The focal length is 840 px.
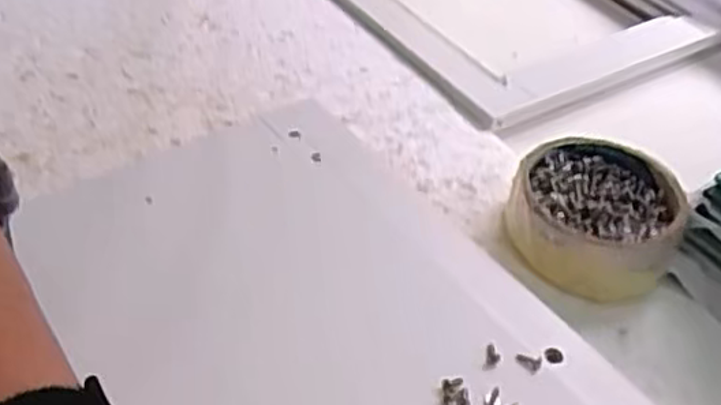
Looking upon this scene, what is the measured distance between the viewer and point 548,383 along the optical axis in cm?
39.0

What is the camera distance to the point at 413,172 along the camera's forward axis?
49.5 cm

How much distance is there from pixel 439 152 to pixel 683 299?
156 millimetres

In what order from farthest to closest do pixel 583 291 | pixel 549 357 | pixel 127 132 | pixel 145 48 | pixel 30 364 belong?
1. pixel 145 48
2. pixel 127 132
3. pixel 583 291
4. pixel 549 357
5. pixel 30 364

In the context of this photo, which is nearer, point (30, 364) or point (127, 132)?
point (30, 364)

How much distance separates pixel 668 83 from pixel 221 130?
1.107 feet

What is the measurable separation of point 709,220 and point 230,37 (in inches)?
12.97

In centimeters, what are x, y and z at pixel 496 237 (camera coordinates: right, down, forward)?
(7.3, 1.9, 46.5)

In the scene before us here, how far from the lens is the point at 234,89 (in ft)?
1.730

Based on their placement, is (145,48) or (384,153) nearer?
(384,153)

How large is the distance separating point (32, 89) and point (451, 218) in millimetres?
267

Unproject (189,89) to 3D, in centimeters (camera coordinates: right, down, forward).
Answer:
(-10.9, -7.2, 52.8)

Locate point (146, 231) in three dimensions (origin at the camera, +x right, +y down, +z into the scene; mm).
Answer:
(-116, 16, 451)

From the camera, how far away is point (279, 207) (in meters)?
0.463

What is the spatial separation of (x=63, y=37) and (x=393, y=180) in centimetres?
24.2

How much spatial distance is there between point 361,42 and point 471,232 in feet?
0.613

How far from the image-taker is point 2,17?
56.0cm

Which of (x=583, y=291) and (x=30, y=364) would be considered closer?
(x=30, y=364)

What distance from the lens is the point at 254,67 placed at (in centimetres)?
55.6

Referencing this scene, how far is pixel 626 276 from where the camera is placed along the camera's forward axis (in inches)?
16.98

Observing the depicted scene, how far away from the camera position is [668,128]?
636mm

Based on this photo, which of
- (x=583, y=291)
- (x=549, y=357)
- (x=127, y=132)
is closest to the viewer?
(x=549, y=357)

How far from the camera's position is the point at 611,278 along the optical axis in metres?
0.434
